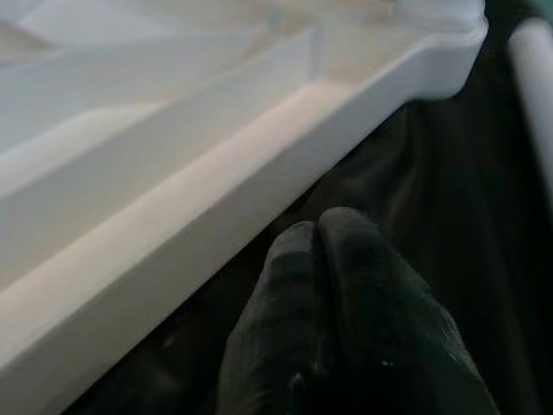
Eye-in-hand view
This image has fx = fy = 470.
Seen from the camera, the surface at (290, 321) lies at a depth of 0.062 m.
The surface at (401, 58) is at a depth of 0.210 m.
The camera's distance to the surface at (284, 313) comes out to 0.063 m.
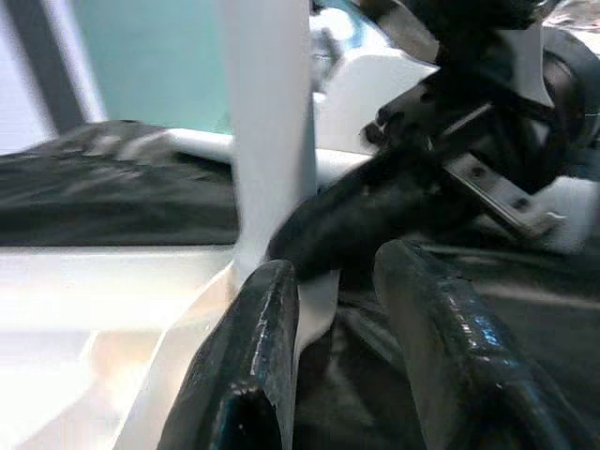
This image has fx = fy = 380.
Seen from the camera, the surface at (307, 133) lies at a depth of 0.121 m.
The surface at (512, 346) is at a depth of 0.059 m.
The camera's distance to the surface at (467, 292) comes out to 0.070 m.
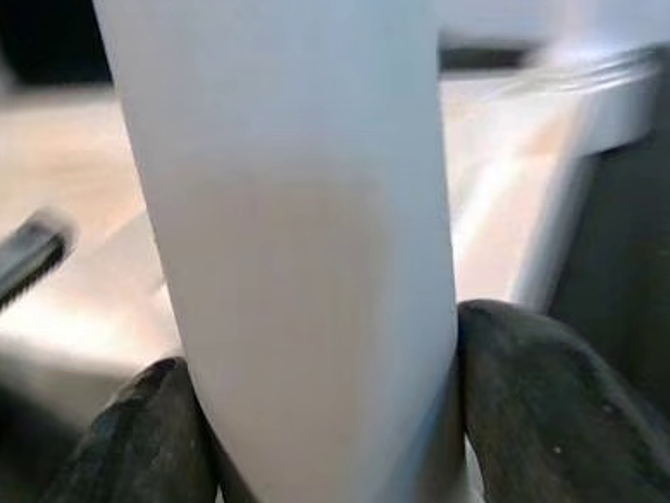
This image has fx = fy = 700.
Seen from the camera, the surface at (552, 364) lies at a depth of 0.074 m.
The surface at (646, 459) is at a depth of 0.063 m.
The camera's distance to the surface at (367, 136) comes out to 0.070 m.
